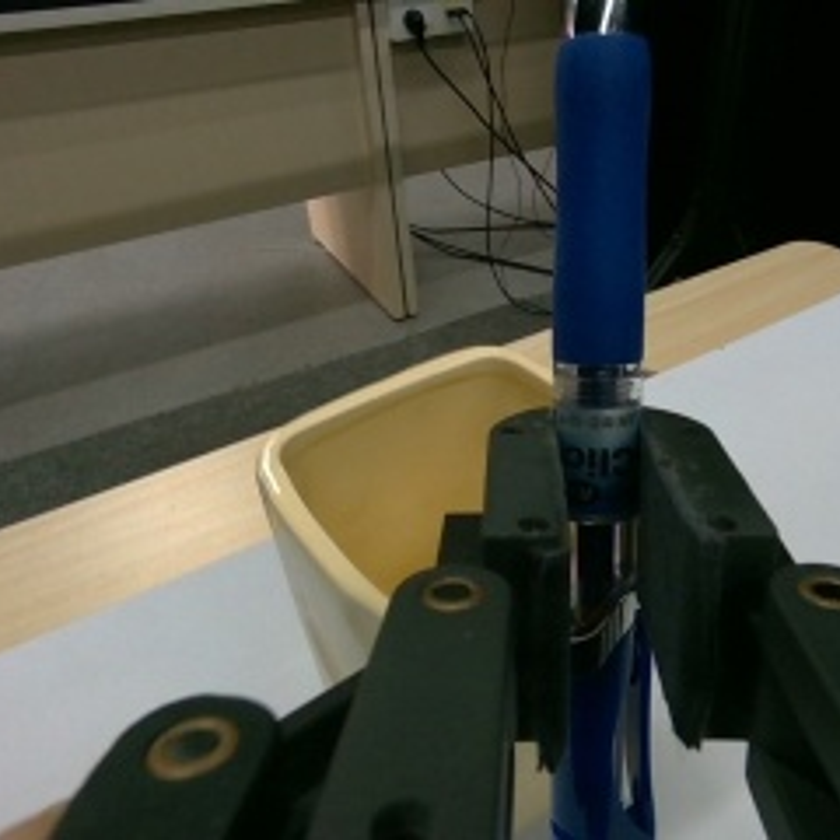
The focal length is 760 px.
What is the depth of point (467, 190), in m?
2.181
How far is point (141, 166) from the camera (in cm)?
136.7
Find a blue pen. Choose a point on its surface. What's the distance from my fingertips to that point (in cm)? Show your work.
Where the fingertips would meet: at (596, 470), depth ≈ 11.4 cm
Blue pen: at (600, 778), depth ≈ 9.6 cm
Ahead = object depth - fingertip depth = 9.6 - 11.4 = -1.8 cm
Right of the fingertips ≈ -0.1 cm
Down from the fingertips ≈ 3.8 cm
Distance = √(ahead² + right² + down²) = √((-1.8)² + (-0.1)² + 3.8²) = 4.2 cm
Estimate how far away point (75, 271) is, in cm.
208.6
